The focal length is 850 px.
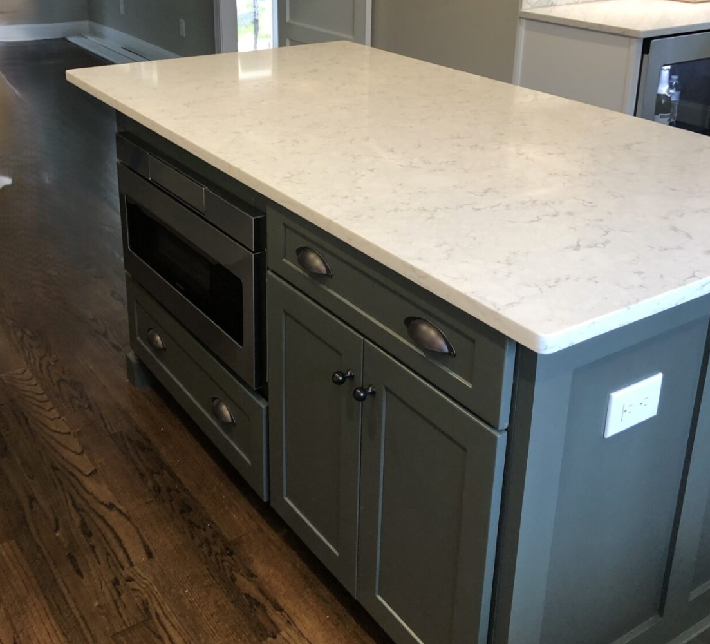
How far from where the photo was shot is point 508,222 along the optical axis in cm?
141

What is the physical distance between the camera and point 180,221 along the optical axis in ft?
6.67

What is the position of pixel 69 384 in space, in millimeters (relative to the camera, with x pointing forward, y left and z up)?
(2748, 926, -203)

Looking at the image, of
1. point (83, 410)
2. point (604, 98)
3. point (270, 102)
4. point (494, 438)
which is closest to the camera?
point (494, 438)

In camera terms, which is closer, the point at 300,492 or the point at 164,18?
the point at 300,492

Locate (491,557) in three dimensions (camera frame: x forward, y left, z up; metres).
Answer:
(1.31, -0.21, -0.36)

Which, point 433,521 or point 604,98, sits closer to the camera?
point 433,521

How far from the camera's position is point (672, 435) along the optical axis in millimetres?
1427

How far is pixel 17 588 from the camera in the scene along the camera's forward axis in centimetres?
192

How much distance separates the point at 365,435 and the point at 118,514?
0.92 m

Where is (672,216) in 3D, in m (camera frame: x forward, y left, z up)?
(1.43, -0.53, 0.18)

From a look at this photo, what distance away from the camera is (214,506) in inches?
86.8

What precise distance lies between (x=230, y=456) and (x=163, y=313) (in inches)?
18.5

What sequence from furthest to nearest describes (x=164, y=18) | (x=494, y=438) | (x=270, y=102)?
(x=164, y=18) > (x=270, y=102) > (x=494, y=438)

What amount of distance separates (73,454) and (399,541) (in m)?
1.24

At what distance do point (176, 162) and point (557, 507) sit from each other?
4.07 ft

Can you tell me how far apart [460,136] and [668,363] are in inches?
29.3

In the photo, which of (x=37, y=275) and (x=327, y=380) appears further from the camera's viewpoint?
(x=37, y=275)

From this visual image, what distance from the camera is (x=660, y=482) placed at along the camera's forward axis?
1460 mm

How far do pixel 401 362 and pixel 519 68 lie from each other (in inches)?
96.3

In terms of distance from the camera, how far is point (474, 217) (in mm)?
1427

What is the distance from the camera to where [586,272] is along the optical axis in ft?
4.01

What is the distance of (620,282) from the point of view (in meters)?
1.19
